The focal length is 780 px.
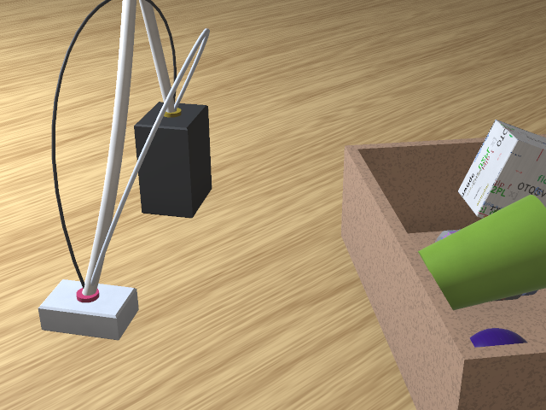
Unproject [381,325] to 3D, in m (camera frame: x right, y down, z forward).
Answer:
(0.110, 0.122, 0.787)

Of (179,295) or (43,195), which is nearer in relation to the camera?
(179,295)

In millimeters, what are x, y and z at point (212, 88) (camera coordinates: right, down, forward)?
(-116, -221, 1471)

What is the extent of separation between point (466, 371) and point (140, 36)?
4.679 feet

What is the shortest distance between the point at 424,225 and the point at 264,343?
0.964 ft

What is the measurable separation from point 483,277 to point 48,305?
1.385 ft

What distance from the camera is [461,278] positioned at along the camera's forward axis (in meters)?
0.653

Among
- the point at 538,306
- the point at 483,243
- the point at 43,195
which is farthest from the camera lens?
the point at 43,195

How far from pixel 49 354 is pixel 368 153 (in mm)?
414

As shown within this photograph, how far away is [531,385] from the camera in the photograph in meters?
0.574

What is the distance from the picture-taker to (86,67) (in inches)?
62.67

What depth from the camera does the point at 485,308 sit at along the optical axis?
81.4 centimetres

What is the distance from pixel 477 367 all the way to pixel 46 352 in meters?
0.419

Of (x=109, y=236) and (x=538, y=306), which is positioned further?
(x=538, y=306)

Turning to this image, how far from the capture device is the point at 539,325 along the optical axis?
2.581ft

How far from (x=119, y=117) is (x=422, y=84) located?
2.848 ft

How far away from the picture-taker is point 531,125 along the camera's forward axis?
1293 millimetres

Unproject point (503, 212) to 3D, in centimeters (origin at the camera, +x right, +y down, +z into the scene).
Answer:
(19.9, 0.6, 67.1)

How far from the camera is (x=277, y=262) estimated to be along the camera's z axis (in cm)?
90.5

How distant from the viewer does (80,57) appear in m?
1.658

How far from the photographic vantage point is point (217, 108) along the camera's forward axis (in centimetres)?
137.4

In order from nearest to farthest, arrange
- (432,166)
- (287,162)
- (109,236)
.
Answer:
(109,236)
(432,166)
(287,162)

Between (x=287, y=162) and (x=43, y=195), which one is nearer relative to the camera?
(x=43, y=195)
